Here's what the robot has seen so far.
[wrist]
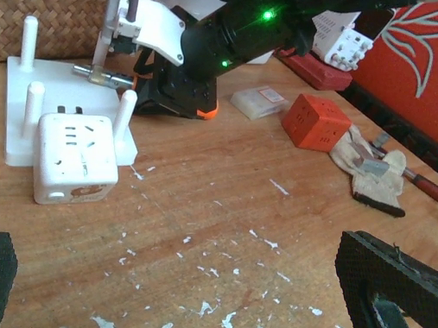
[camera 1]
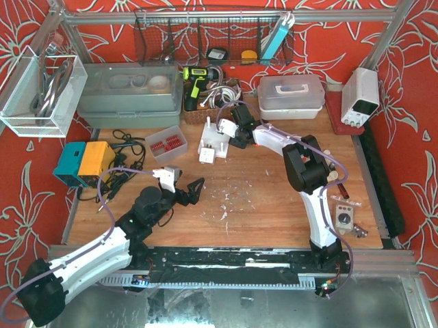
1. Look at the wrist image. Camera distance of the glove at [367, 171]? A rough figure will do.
Around 47cm.
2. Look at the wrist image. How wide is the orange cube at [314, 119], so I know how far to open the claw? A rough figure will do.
Around 8cm.
